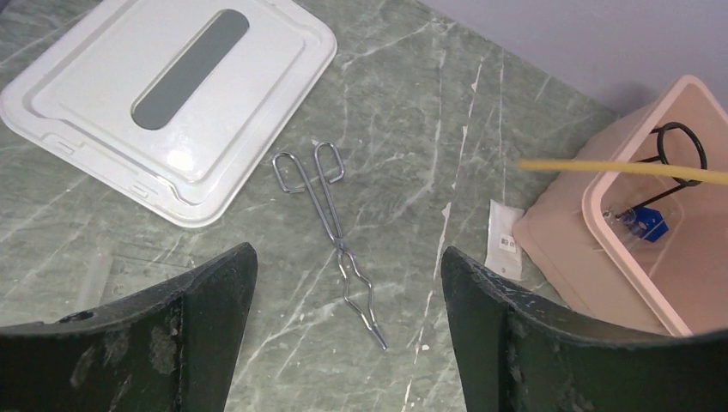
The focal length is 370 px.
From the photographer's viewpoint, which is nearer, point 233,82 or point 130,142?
point 130,142

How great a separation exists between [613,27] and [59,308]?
699 mm

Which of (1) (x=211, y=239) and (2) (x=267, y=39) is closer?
(1) (x=211, y=239)

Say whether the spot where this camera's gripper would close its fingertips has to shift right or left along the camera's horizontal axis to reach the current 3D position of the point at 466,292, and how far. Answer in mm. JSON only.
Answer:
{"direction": "right", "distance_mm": 38}

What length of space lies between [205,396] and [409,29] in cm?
51.5

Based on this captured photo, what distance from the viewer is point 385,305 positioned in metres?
0.41

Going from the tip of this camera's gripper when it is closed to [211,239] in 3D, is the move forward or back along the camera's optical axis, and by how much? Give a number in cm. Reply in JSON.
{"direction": "forward", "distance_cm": 21.7}

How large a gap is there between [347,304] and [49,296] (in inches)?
10.50

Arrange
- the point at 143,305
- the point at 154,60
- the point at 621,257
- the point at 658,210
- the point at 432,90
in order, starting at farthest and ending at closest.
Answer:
the point at 658,210 → the point at 432,90 → the point at 154,60 → the point at 621,257 → the point at 143,305

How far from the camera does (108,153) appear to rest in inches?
13.36

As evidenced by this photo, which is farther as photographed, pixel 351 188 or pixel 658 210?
pixel 658 210

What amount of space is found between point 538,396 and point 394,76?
0.46 m

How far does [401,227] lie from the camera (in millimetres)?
438

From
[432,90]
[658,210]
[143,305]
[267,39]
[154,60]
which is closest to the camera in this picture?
[143,305]

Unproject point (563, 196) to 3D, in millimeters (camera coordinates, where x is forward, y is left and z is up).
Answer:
(427, -232, 14)

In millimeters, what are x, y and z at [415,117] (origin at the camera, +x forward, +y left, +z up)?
(479, -67, 118)

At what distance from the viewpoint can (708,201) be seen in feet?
1.70

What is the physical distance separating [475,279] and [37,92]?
42.1cm

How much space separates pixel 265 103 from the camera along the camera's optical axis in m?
0.40

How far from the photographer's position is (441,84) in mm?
505

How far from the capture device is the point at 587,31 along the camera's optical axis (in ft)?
1.65

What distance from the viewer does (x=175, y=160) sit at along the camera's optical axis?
0.36 metres

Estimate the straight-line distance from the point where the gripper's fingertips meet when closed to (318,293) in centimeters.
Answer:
25.4

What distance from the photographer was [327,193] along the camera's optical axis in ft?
1.36

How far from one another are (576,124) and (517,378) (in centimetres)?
60.9

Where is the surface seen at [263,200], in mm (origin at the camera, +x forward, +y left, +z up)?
(392, 106, 8)

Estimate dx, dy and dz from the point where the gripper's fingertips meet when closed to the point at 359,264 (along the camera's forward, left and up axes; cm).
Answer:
(26.2, -0.2, -4.5)
